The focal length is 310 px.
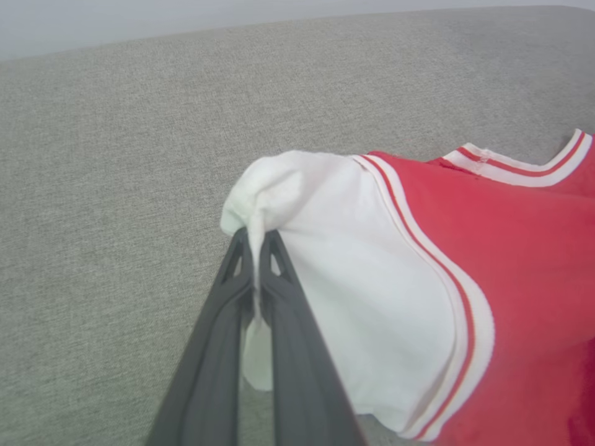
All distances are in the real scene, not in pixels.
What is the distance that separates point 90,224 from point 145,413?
106mm

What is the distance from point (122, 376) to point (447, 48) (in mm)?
381

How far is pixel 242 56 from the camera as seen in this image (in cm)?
26.3

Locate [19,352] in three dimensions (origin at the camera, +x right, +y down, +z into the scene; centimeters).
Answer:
(-13.4, 6.3, 13.3)

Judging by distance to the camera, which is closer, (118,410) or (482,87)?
(118,410)

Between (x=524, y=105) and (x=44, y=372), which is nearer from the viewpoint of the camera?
(x=44, y=372)

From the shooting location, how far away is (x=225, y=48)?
0.878ft

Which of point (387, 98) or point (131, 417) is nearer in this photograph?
point (131, 417)

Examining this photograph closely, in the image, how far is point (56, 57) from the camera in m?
0.244

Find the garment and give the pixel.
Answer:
[497, 260]

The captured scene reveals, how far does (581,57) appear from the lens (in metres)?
0.338

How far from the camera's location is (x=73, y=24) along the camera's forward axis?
1.175ft

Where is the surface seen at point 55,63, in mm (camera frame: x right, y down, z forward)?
(-212, -141, 239)

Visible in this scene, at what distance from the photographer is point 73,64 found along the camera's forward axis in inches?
9.48

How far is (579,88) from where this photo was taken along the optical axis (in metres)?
0.301

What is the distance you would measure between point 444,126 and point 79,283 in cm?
27.0

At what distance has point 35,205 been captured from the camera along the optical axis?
168 millimetres

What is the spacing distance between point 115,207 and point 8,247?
0.201ft
